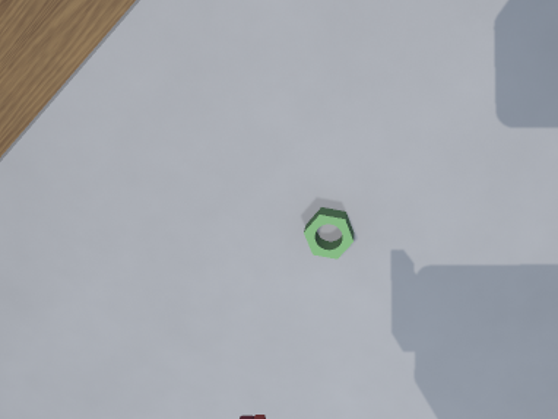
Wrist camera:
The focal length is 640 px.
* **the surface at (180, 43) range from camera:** 36.3 centimetres
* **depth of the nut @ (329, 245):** 38.2 centimetres
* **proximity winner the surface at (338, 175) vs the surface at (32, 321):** The surface at (338, 175)
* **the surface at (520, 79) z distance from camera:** 34.2 centimetres
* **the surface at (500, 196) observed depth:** 36.5 centimetres
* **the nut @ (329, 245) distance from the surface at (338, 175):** 4.2 centimetres
